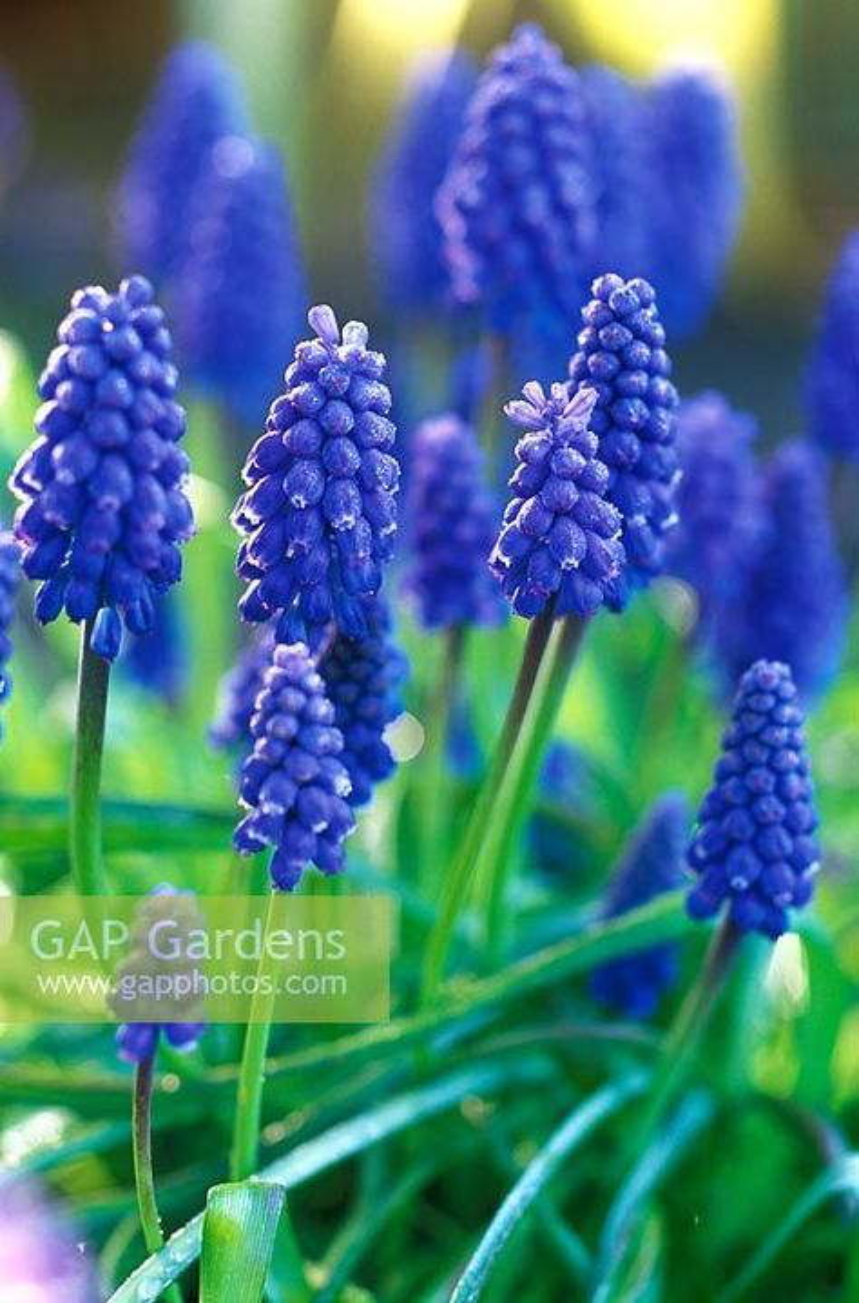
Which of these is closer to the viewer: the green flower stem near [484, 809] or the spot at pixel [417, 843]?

green flower stem near [484, 809]

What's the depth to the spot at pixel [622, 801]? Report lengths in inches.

17.6

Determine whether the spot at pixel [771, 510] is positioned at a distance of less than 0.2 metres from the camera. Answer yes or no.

no

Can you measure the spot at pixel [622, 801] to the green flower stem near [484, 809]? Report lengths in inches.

4.0

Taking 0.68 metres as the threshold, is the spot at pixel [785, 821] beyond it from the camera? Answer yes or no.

no

